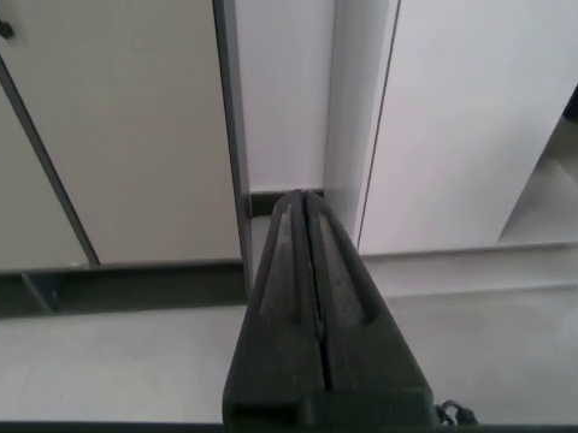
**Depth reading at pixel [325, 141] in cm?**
That's 66.1 cm.

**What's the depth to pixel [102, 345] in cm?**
Depth: 55.0 cm.

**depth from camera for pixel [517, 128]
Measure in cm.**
I'd estimate 42.7 cm.

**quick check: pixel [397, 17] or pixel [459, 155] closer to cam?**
Pixel [397, 17] sits closer.

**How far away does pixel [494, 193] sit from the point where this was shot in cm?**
It's roughly 48.4 cm from the lens.

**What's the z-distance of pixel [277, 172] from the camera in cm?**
Depth: 69.6 cm.

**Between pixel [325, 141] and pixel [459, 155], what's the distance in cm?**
It comes to 25.9 cm.

